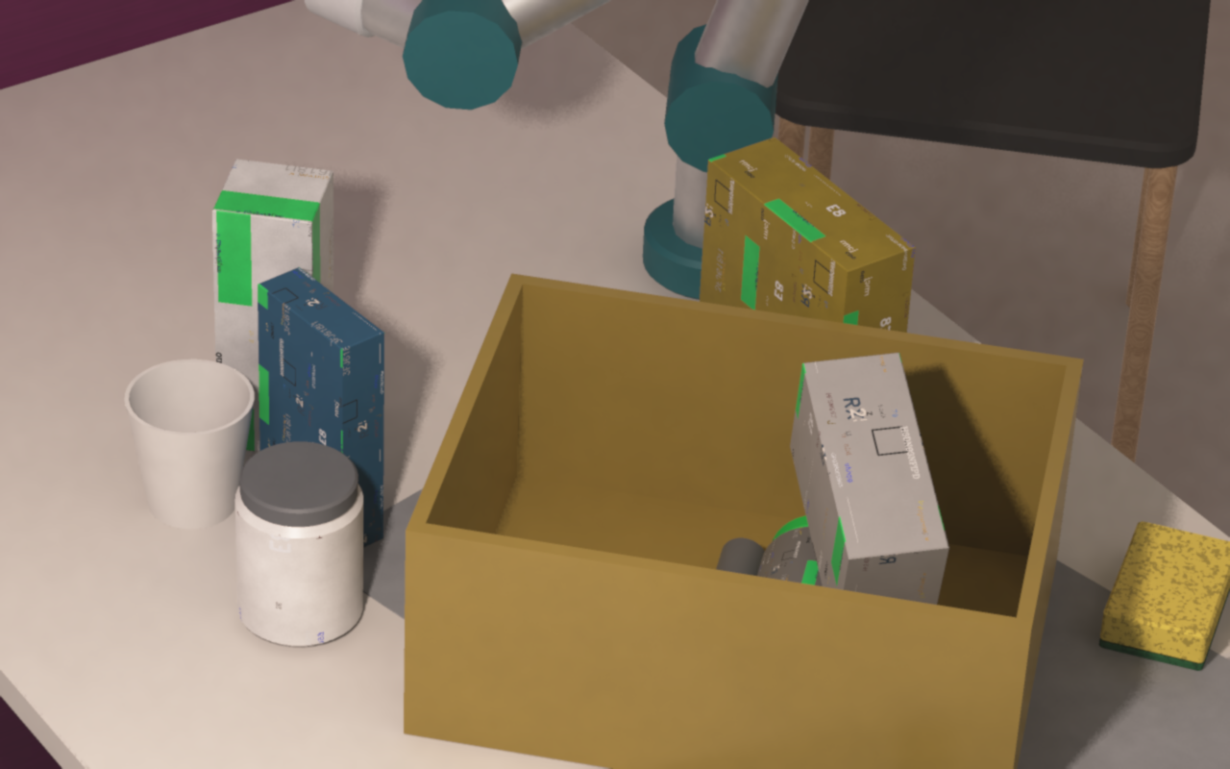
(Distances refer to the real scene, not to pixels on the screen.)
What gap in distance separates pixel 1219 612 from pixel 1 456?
2.860 feet

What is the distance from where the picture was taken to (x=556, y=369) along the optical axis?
278.7 centimetres

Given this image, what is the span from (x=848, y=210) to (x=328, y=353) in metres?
0.389

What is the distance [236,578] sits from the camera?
269.6cm

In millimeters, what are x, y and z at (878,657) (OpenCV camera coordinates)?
(166, 172, 2502)

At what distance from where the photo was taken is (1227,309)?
4.577 m

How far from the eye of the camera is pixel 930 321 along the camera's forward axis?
119.48 inches

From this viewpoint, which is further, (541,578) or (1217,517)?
(1217,517)

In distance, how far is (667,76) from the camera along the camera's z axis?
16.221ft

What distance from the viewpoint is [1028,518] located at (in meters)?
2.777

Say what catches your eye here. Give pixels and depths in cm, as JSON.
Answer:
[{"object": "cup", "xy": [190, 438], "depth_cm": 272.9}, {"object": "sponge", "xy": [1168, 596], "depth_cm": 272.0}]

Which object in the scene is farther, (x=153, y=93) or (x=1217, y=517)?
(x=1217, y=517)

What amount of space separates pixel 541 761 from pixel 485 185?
69.4 cm

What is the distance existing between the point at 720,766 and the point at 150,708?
382 millimetres

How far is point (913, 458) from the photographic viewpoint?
8.404 ft

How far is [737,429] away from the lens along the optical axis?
2785 millimetres

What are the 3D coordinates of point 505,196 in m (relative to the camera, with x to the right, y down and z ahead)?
(-0.087, -0.149, 3.153)
